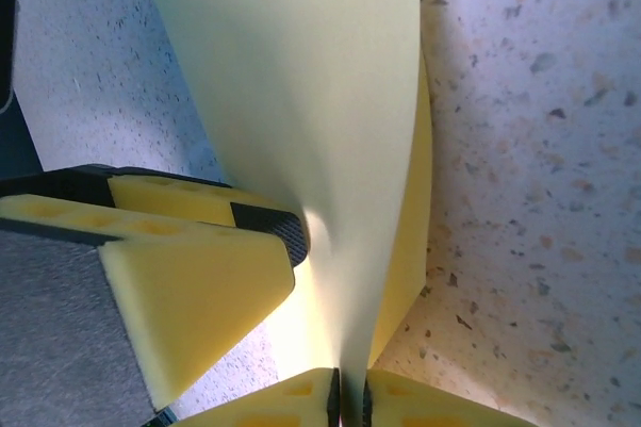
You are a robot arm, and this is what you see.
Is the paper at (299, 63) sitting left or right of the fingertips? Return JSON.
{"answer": "left"}

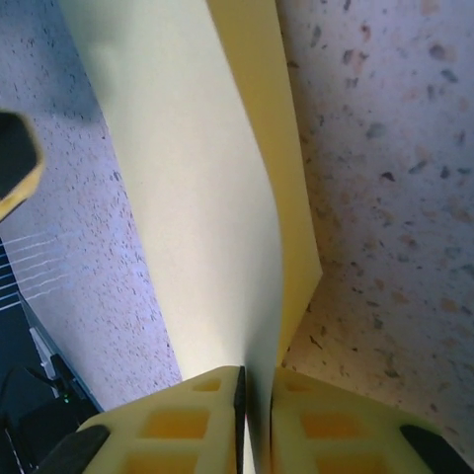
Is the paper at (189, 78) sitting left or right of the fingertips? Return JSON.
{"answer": "left"}

